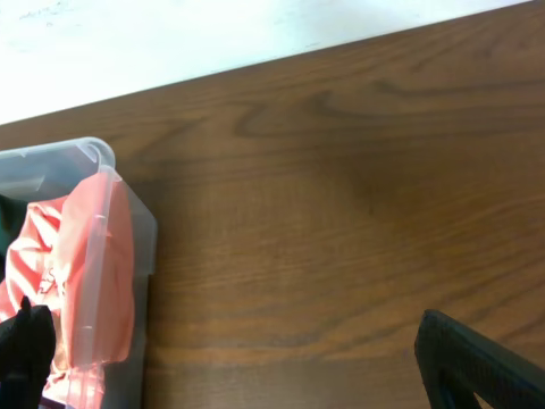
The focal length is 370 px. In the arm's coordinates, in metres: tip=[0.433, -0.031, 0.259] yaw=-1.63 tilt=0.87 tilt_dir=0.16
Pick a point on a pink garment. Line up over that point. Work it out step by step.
Pink garment: at (49, 267)
Where the gripper would land: (309, 356)
Offset right in the image ~ -0.199 m
Offset up in the image ~ 0.067 m
Image right, in the arm's axes = (cos(yaw), sin(yaw)) = (cos(-1.63), sin(-1.63)) = (-0.059, -0.998)
Image up, in the arm's axes = (-sin(yaw), cos(yaw)) = (0.998, -0.059)
Move = offset right * image right + offset up * image up = -0.199 * (-0.059, -0.998) + 0.067 * (0.998, -0.059) = (0.079, 0.195) m
Goal = tip + move = (0.433, -0.031) + (0.079, 0.195) = (0.512, 0.164) m
Distance to move = sqrt(0.079**2 + 0.195**2) = 0.210 m
Lined up to begin with (within 0.02 m)? 0.210 >= 0.02, so no
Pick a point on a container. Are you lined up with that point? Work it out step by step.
Container: at (34, 174)
Where the gripper would land: (309, 356)
Offset right in the image ~ -0.237 m
Offset up in the image ~ 0.158 m
Image right, in the arm's axes = (cos(yaw), sin(yaw)) = (cos(-1.63), sin(-1.63)) = (-0.059, -0.998)
Image up, in the arm's axes = (-sin(yaw), cos(yaw)) = (0.998, -0.059)
Move = offset right * image right + offset up * image up = -0.237 * (-0.059, -0.998) + 0.158 * (0.998, -0.059) = (0.172, 0.227) m
Goal = tip + move = (0.433, -0.031) + (0.172, 0.227) = (0.605, 0.196) m
Distance to move = sqrt(0.172**2 + 0.227**2) = 0.285 m
Lined up (within 0.02 m)? 0.285 >= 0.02, so no
